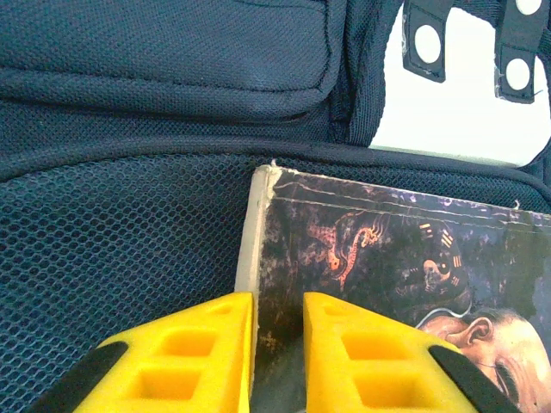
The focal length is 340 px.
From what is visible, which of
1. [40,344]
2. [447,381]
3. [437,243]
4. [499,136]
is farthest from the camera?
[499,136]

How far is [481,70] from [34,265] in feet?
0.563

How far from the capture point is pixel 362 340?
0.072 meters

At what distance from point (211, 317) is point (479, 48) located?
5.95 inches

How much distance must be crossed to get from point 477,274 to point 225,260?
0.088m

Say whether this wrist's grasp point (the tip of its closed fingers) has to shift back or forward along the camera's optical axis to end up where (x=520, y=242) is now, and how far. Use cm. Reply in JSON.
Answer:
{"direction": "forward", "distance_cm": 3.1}

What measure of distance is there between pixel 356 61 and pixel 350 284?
0.071m

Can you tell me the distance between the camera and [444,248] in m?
0.112

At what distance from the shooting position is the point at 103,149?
0.270 feet

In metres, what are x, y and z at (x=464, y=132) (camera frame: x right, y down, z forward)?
(0.077, -0.029, 0.136)

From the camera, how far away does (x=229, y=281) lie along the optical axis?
0.319 ft

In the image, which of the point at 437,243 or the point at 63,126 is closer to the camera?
the point at 63,126

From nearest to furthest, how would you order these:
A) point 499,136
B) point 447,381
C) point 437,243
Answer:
1. point 447,381
2. point 437,243
3. point 499,136

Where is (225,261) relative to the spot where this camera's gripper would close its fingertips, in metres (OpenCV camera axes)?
(-0.015, -0.013, 0.002)

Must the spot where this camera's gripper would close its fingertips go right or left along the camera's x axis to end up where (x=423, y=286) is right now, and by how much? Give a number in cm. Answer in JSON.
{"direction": "right", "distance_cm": 4.7}

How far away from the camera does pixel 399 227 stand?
105 millimetres

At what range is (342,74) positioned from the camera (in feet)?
0.356

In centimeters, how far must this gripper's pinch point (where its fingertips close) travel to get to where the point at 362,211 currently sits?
3.8

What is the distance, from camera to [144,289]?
8.8 cm

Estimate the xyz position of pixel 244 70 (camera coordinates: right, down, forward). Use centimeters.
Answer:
(-0.8, -3.6, 9.1)

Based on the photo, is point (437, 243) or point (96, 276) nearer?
point (96, 276)

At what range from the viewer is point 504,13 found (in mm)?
146

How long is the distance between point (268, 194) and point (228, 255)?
0.023 m

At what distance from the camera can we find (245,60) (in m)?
0.091

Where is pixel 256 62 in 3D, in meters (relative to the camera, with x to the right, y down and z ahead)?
(-0.005, -0.039, 0.092)

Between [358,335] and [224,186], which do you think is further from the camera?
[224,186]
